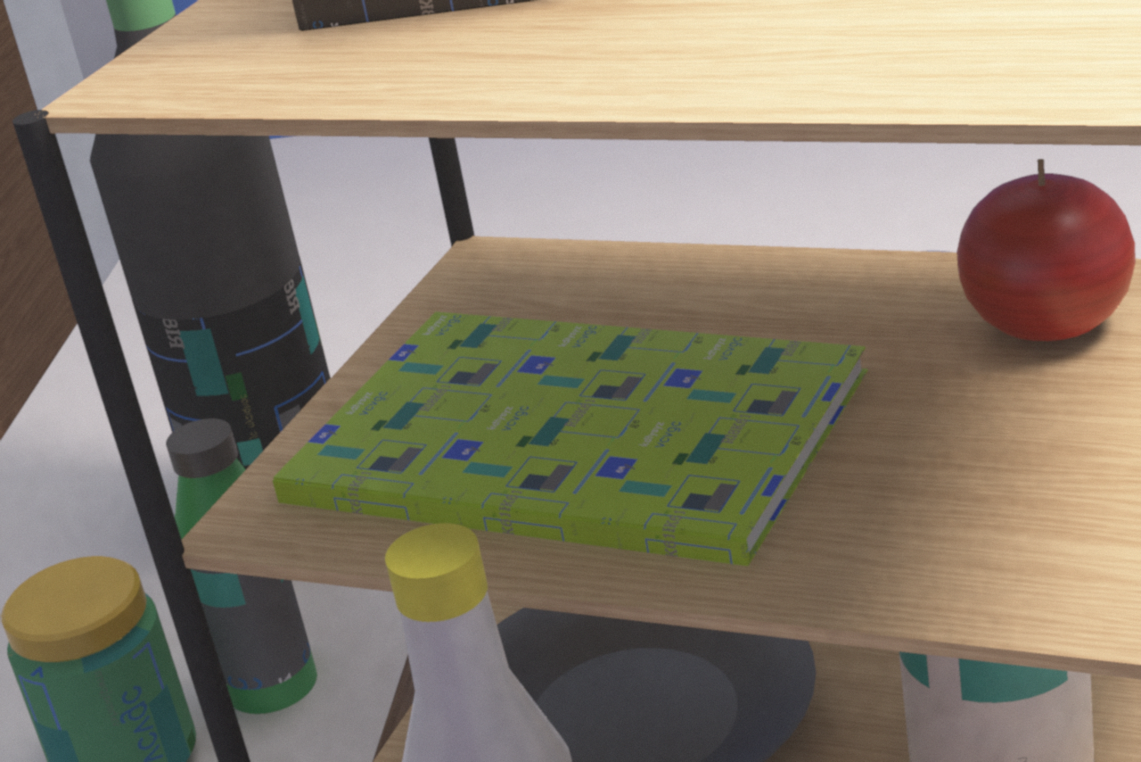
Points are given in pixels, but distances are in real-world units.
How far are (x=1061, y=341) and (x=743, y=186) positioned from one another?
627mm

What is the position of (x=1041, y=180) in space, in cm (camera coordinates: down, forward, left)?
(-7.6, 75.2, -17.8)

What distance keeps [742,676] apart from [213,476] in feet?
0.84

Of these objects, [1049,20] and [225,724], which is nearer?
[1049,20]

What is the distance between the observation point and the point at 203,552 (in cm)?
74.1

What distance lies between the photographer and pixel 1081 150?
1.35 metres

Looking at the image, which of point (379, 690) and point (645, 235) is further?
point (645, 235)

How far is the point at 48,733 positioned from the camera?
892 millimetres

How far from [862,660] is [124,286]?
70.0cm

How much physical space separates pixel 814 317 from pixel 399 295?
1.787 feet

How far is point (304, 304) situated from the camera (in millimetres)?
1018

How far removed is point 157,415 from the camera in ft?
4.04

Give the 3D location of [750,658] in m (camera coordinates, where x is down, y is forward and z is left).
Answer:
(0.126, 0.903, -0.082)

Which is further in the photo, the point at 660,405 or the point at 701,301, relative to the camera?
the point at 701,301

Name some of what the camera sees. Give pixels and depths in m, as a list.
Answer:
- bottle [237, 602]: 0.920 m
- book [582, 434]: 0.749 m

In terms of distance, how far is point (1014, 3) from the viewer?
603mm

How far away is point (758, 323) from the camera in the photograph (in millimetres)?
825

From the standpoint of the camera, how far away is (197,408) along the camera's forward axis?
3.315ft
